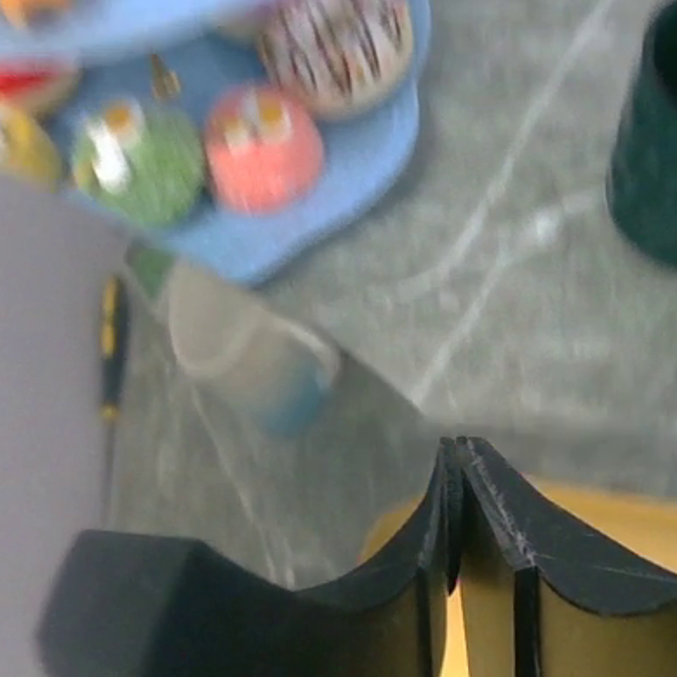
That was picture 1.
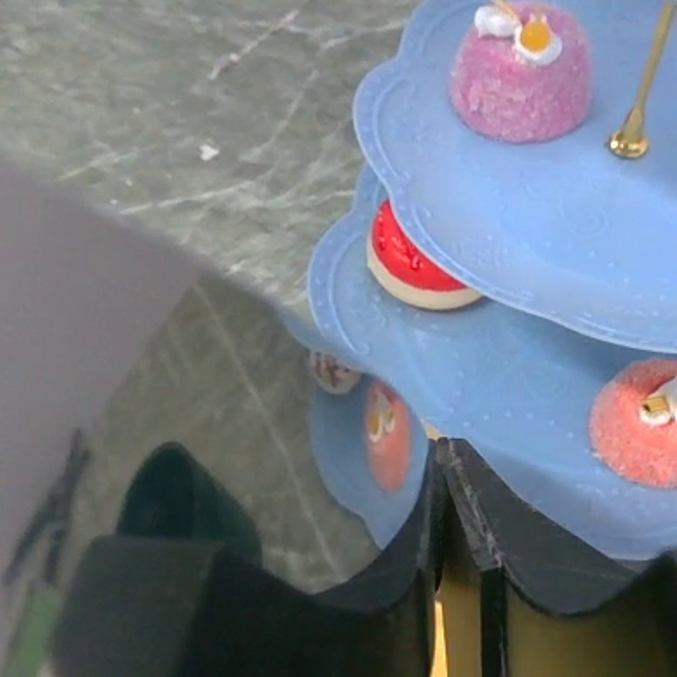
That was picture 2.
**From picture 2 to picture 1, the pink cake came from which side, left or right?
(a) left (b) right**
b

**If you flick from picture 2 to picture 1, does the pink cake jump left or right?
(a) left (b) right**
a

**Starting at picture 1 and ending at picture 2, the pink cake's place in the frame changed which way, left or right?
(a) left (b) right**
b

